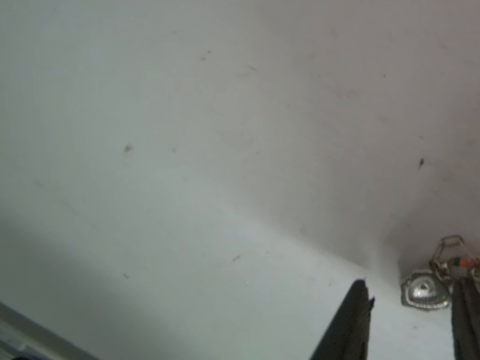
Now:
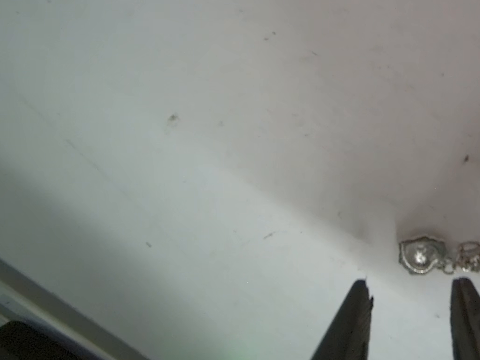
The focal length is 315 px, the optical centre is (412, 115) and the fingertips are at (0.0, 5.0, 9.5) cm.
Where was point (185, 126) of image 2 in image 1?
[139, 156]
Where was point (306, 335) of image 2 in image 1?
[289, 354]
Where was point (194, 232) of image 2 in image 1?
[166, 260]
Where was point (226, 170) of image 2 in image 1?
[186, 195]
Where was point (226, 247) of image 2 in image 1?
[198, 272]
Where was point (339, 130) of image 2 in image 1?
[289, 145]
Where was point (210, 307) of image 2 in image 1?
[193, 332]
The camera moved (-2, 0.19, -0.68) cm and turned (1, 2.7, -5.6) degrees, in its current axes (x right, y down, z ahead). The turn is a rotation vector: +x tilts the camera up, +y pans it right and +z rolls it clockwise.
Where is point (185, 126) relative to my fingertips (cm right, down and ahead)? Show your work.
Same point in image 1: (139, 156)
Lens distortion: small
Corrected for the turn = (139, 156) rotated by (-1, -2.7, 5.6) degrees = (108, 135)
Disparity in x = 108 - 185 = -77 px
Pixels from centre = 108 - 412 = -304 px
Depth = (focal length * move right - pixels from centre * move ahead) / disparity = (315 * (-2) - (-304) * (-0.68)) / (-77) = (-630 - 206.72) / (-77) = -836.72 / (-77) = 10.9 cm
Right of the camera = (x - centre x) * depth / focal length = (185 - 412) * 10.9 / 315 = -7.9 cm
Down from the camera = (y - centre y) * depth / focal length = (126 - 115) * 10.9 / 315 = 0.4 cm
Offset = (right, down, depth) - fingertips = (-7.9, 0.4, 10.9) - (0.0, 5.0, 9.5) = (-7.9, -4.6, 1.4) cm
Is that point where the fingertips would close? no
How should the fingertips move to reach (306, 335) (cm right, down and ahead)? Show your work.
Same point in image 1: (289, 354)
Lens distortion: small
Corrected for the turn = (289, 354) rotated by (-1, -2.7, 5.6) degrees = (246, 354)
Disparity in x = 246 - 306 = -60 px
Pixels from centre = 246 - 412 = -166 px
Depth = (focal length * move right - pixels from centre * move ahead) / disparity = (315 * (-2) - (-166) * (-0.68)) / (-60) = (-630 - 112.88) / (-60) = -742.88 / (-60) = 12.4 cm
Right of the camera: about -4.2 cm
Down from the camera: about 8.1 cm
Offset = (right, down, depth) - fingertips = (-4.2, 8.1, 12.4) - (0.0, 5.0, 9.5) = (-4.2, 3.1, 2.9) cm
Is that point where the fingertips would close? no
